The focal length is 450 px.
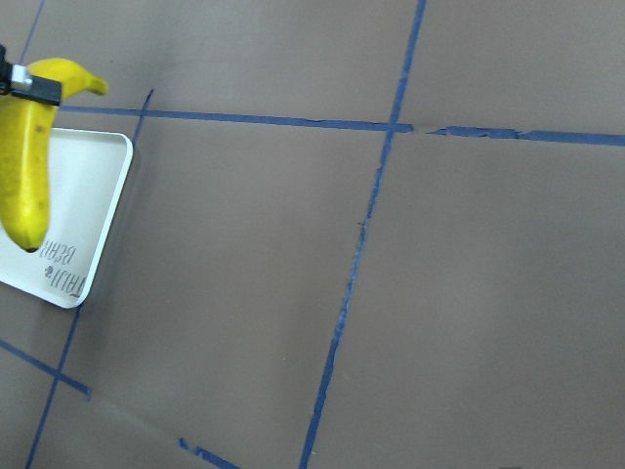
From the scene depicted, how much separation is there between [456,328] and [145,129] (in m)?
0.522

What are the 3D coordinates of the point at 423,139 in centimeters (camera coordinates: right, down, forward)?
(11.4, -9.8, 47.1)

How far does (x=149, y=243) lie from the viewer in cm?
61.7

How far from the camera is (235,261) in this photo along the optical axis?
545 millimetres

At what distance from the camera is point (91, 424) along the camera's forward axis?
0.591 metres

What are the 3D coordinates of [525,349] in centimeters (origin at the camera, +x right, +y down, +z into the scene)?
(18.2, 10.0, 38.6)

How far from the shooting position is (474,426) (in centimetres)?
39.1

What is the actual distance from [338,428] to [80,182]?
0.549 metres

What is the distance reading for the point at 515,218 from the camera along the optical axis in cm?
41.4

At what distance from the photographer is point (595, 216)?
385 millimetres

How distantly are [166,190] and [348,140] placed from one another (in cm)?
27.3

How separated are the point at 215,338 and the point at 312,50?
0.372 metres

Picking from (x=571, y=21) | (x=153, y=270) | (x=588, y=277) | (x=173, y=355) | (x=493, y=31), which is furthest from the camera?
(x=153, y=270)

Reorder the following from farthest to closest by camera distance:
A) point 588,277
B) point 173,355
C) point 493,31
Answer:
1. point 173,355
2. point 493,31
3. point 588,277

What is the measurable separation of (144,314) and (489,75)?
1.640 feet

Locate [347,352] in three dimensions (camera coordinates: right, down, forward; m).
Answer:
(0.034, 0.121, 0.457)

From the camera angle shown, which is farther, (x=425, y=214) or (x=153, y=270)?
(x=153, y=270)

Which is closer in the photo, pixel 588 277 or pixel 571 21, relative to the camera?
pixel 588 277

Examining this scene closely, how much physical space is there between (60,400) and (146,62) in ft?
1.695

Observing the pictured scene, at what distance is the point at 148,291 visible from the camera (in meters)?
0.598

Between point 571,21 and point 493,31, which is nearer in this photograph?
point 571,21

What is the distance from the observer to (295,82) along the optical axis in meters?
0.565

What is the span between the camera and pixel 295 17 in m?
0.590
